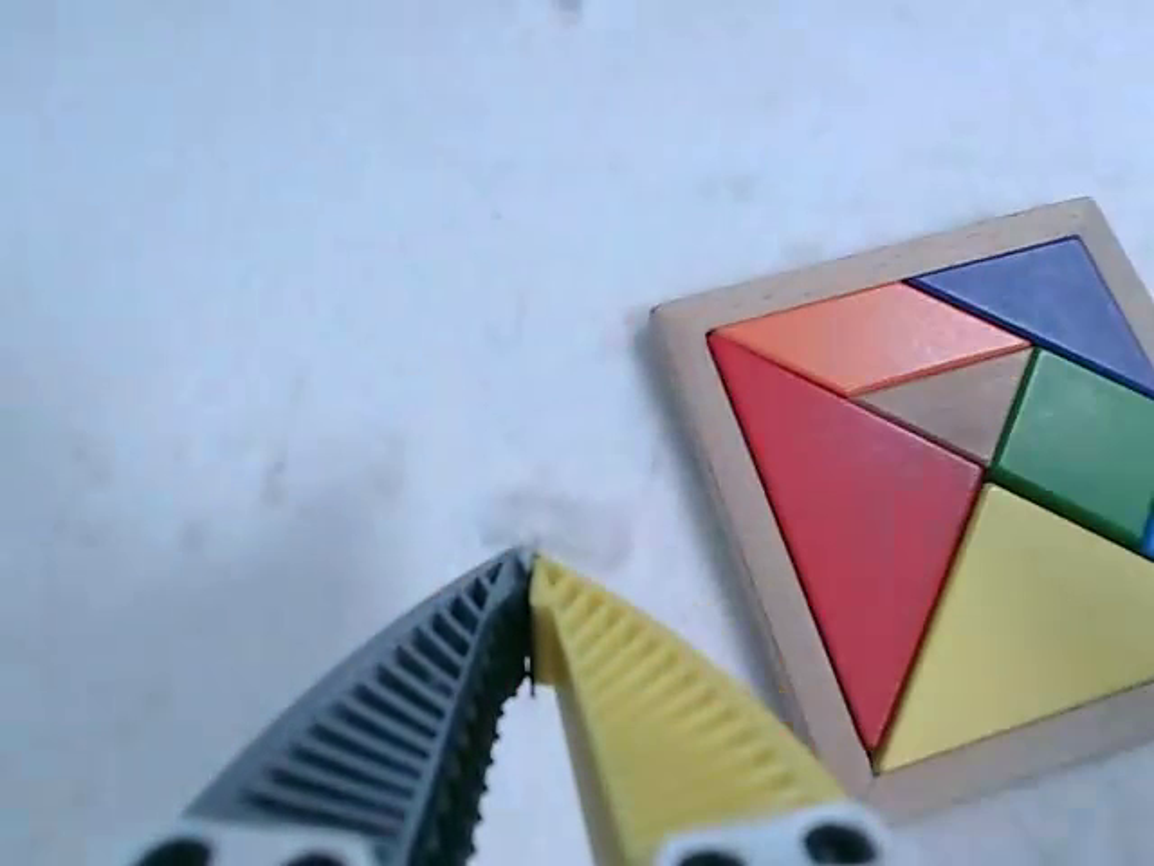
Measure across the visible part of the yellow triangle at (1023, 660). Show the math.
Physical span ≈ 3.8 cm
Edge pixels: (932, 625), (1110, 694)
Span in the image = sqrt((1110 - 932)^2 + (694 - 625)^2) = 191 px
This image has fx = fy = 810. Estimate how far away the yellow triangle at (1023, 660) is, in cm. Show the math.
Depth = focal length * physical span / span in the image = 810 * 3.8 / 191 = 16.1 cm
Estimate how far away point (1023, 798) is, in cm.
16.5
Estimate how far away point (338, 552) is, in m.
0.18
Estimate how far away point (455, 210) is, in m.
0.21
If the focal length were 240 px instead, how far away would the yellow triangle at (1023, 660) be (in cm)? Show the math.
Depth = focal length * physical span / span in the image = 240 * 3.8 / 191 = 4.8 cm
